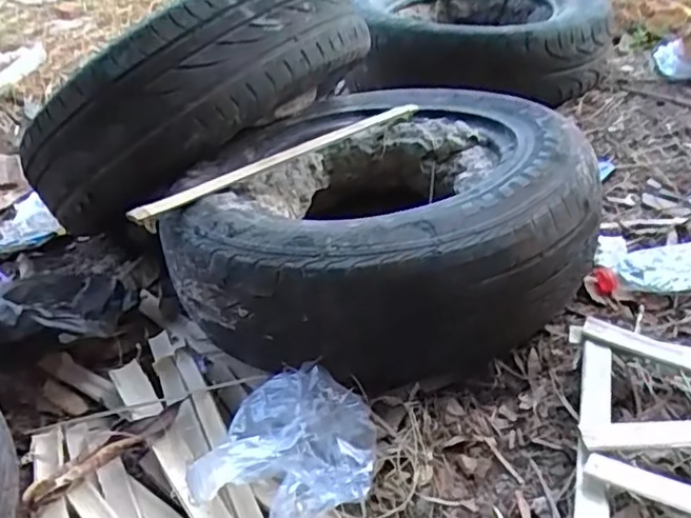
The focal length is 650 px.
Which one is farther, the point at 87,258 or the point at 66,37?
the point at 66,37

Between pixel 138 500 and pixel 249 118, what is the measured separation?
517mm

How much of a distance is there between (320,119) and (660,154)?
0.636 meters

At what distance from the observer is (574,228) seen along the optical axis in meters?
0.725

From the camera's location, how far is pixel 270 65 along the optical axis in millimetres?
909

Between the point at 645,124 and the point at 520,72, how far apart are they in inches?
10.59

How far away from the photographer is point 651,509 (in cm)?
59.9

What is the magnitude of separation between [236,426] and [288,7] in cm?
59.7

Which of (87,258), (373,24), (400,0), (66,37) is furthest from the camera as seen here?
(66,37)

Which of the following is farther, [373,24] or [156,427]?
[373,24]

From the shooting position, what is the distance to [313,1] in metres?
0.982

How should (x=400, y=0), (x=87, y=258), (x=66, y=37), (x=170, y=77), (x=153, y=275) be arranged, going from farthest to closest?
(x=66, y=37) → (x=400, y=0) → (x=87, y=258) → (x=153, y=275) → (x=170, y=77)

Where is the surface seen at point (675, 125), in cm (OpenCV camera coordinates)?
(65.2, -26.3, 127.8)

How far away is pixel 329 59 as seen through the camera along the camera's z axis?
3.233 feet

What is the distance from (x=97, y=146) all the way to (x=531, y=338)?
0.642 meters

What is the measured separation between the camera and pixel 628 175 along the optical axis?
1116 mm

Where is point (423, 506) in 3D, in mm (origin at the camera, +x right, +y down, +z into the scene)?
(77, 244, 635)

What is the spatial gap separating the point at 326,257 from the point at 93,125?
1.437ft

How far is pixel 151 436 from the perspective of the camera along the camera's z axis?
70.3cm

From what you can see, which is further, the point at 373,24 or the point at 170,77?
the point at 373,24

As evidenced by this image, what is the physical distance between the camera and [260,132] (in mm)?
1038

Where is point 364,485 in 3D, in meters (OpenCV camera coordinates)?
(0.019, 0.224, 0.639)

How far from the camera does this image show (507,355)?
2.489ft
